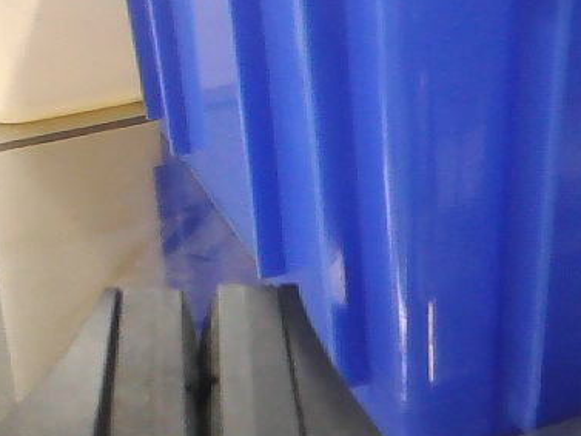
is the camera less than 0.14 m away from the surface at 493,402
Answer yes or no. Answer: No.
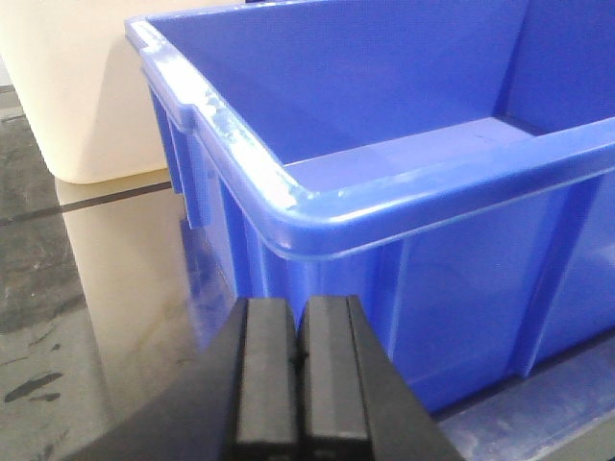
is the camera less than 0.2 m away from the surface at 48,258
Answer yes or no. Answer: No.
